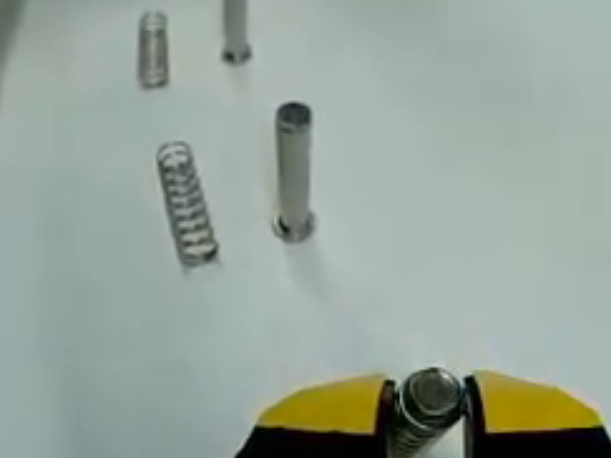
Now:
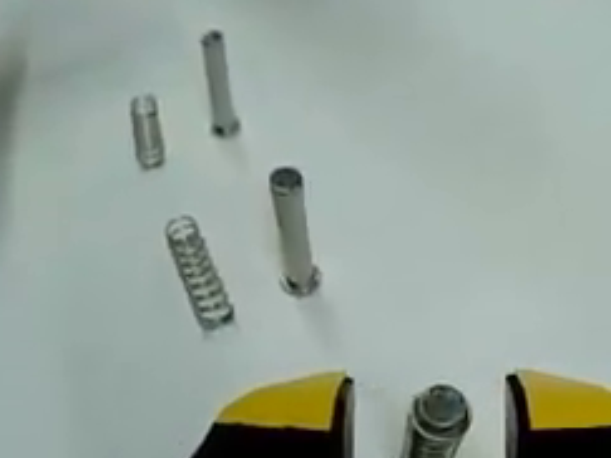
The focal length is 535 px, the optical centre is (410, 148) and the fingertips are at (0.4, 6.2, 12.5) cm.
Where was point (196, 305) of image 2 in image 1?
[180, 238]
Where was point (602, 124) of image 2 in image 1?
out of view
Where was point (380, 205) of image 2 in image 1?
[389, 154]
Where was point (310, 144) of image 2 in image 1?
[321, 78]
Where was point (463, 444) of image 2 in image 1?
[447, 434]
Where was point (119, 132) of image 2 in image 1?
[124, 47]
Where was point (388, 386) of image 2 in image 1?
[374, 351]
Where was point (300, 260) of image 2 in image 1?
[296, 203]
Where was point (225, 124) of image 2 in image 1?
[236, 51]
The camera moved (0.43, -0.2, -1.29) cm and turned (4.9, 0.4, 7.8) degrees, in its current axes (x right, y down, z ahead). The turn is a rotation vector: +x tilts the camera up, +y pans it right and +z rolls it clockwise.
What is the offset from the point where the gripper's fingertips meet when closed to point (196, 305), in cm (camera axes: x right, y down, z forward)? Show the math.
Match in image 1: (180, 238)
Lens distortion: too large to triangulate
Depth by eye: about 19.4 cm
Right of the camera: about -8.5 cm
Down from the camera: about 6.2 cm
From the fingertips = (right, down, depth) - fingertips = (-8.5, 6.2, 19.4) - (0.4, 6.2, 12.5) = (-8.9, 0.0, 6.9) cm
Would the fingertips close on that exact spot? no
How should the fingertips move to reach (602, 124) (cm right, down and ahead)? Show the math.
Match in image 1: out of view, so can't triangulate
Depth by eye: about 31.5 cm
Right of the camera: about 11.8 cm
Down from the camera: about -1.4 cm
From the fingertips = (right, down, depth) - fingertips = (11.8, -1.4, 31.5) - (0.4, 6.2, 12.5) = (11.4, -7.6, 19.0) cm
Would the fingertips close on that exact spot? no
